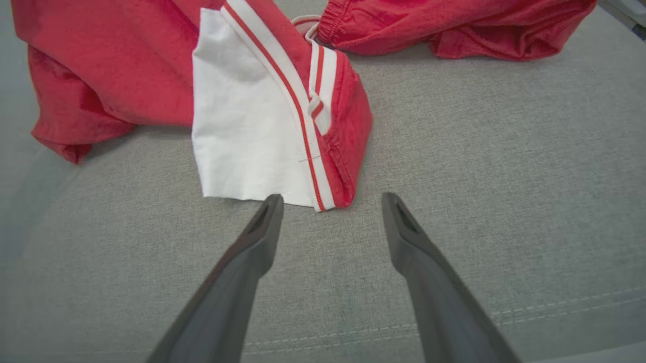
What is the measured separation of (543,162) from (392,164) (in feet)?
0.302

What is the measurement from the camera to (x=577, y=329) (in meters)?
0.122

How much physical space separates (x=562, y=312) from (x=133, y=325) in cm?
27.7

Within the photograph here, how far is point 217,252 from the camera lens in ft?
0.583

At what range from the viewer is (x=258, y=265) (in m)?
0.079

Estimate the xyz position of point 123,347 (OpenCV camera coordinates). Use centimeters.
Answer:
(-14.8, 12.6, 17.7)

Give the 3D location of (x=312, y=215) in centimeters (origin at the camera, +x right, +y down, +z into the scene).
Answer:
(-0.6, 2.5, 17.1)

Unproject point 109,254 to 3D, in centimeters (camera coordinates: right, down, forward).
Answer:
(-17.5, 6.2, 19.9)

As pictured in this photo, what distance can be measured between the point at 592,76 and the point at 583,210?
104 millimetres

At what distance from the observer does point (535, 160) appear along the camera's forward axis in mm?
153

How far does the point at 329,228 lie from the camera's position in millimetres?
166

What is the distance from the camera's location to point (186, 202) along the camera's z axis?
0.198m

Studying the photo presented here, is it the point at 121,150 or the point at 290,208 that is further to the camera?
the point at 121,150

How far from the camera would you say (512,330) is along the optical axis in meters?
0.128

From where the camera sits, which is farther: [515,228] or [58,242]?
[58,242]

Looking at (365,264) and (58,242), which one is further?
(58,242)

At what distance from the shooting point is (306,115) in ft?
0.555

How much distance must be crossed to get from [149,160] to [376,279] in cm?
22.3

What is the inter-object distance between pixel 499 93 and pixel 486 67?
0.092 feet

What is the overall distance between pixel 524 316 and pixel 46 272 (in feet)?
1.215

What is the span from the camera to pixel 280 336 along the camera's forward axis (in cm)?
15.5
